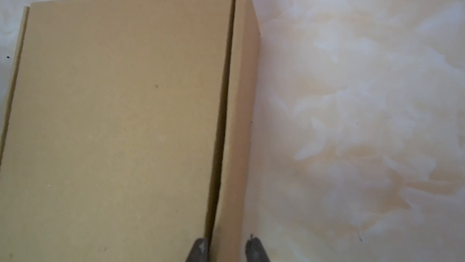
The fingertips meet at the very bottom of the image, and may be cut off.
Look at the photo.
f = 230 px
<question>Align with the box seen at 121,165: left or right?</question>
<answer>Easy: left.</answer>
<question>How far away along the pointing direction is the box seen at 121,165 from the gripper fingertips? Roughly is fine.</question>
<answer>Approximately 3 centimetres.</answer>
